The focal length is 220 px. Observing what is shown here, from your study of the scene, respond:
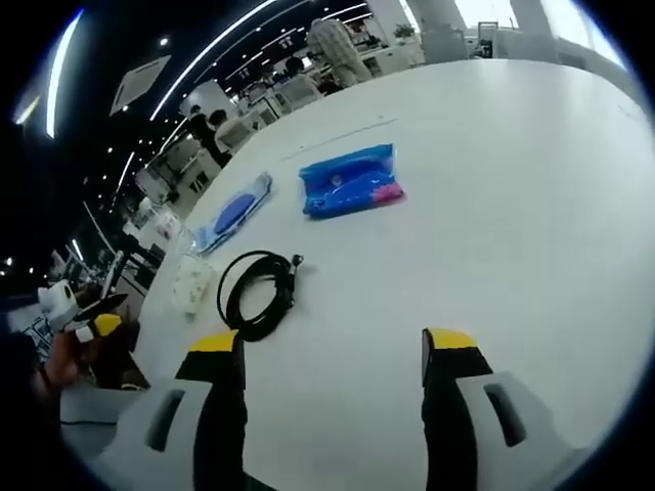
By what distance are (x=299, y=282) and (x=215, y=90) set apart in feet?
19.896

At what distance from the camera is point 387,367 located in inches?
5.36

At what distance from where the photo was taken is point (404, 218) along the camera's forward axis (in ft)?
0.706

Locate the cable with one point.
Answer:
(258, 292)

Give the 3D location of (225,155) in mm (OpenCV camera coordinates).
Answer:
(-1805, -1475, 3165)

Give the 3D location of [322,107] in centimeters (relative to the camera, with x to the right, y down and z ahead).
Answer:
(-3.2, -50.8, 70.3)

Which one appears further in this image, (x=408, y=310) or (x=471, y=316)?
(x=408, y=310)

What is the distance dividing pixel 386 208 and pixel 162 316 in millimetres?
493

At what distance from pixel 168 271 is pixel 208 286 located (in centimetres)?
29.3

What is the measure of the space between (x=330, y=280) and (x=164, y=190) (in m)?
5.836

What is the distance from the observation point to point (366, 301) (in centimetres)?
18.0

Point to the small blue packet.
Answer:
(350, 181)

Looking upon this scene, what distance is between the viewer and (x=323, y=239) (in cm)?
25.2

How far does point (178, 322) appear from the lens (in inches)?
11.81

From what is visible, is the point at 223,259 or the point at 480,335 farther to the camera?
the point at 223,259

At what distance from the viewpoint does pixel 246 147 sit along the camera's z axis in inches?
35.27

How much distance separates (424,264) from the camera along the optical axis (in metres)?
0.174

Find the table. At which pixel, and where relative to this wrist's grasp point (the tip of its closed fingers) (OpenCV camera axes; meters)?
(512,205), offset (0.169, -0.092, 0.030)

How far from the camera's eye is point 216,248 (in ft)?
1.258

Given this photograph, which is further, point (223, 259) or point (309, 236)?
point (223, 259)
